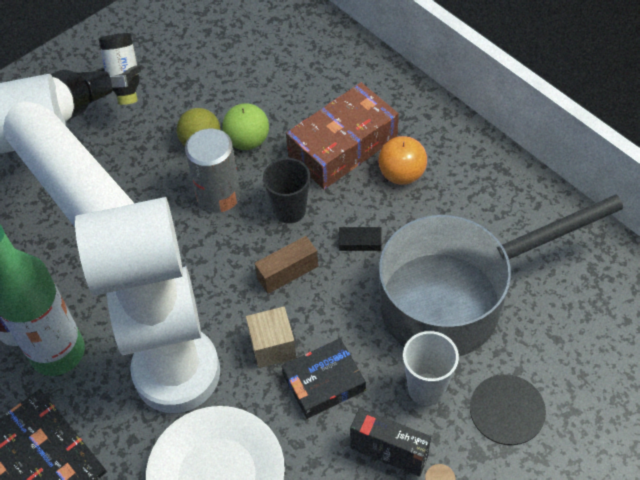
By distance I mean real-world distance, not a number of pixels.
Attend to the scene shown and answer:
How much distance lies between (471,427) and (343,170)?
0.43 meters

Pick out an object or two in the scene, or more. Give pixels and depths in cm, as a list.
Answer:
- box (389, 442): 117.8 cm
- block (286, 264): 135.4 cm

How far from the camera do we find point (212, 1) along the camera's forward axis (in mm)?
1702

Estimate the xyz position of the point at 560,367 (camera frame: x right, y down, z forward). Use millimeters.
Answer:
(318, 168, 1301)

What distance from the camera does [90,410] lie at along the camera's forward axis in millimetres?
1291

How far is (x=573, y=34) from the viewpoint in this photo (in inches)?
107.61

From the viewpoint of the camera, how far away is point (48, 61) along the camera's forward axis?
5.374 ft

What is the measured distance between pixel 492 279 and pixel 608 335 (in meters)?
0.17

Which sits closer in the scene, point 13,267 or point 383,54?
point 13,267

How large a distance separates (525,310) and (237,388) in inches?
15.98

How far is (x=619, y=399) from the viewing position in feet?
4.18

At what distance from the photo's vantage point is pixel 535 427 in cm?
125.2

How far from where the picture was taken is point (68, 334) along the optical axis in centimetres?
127.4

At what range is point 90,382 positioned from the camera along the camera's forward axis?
4.309 feet

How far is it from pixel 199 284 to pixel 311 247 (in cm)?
16.8

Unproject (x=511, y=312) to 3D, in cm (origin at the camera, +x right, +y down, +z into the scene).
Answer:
(26.2, 9.9, 134.8)

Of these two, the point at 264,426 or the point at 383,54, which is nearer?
the point at 264,426
